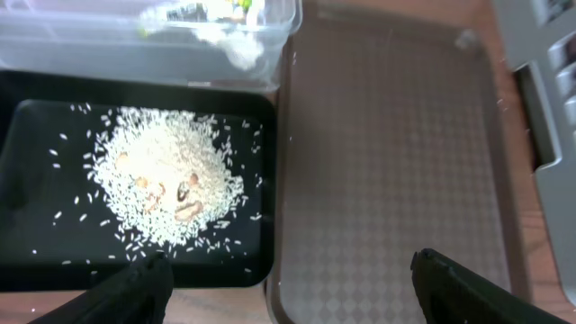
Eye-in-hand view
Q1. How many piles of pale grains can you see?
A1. There is one pile of pale grains.

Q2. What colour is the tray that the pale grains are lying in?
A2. Black

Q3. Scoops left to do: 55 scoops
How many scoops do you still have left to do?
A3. I have 55 scoops left to do.

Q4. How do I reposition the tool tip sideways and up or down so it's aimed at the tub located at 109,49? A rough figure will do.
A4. Left 166 mm, up 49 mm.

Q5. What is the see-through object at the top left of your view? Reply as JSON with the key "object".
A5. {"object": "clear plastic container"}

